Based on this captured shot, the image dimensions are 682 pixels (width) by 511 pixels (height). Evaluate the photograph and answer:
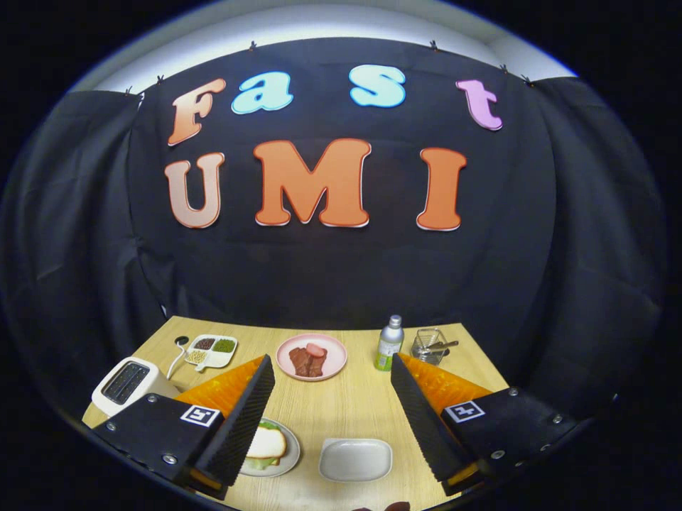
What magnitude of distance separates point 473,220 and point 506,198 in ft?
0.632

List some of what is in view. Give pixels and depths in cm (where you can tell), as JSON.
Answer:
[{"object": "round plate", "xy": [291, 458]}, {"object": "glossy white toaster", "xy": [124, 383]}, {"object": "wooden table", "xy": [332, 400], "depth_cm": 46.1}]

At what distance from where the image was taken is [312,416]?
15.98 inches

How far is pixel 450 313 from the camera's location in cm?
83.3

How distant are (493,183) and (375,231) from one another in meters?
0.505

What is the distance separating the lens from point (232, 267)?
0.838 m

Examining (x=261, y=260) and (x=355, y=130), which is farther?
(x=261, y=260)

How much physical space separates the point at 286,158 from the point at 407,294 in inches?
26.94

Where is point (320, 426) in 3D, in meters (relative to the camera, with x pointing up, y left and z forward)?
(-0.427, 0.041, 0.376)

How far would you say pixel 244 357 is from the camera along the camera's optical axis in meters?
0.607

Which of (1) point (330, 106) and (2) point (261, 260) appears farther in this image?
(2) point (261, 260)

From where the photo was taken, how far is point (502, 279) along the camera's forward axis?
30.49 inches

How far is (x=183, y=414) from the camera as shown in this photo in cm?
5.1

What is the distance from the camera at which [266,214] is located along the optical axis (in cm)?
75.1

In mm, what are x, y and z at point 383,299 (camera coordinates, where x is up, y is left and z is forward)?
(-185, -156, 829)

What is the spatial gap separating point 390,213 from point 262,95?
26.57 inches

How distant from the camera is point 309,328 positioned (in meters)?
0.887

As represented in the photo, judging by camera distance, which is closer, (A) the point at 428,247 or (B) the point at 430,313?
(A) the point at 428,247
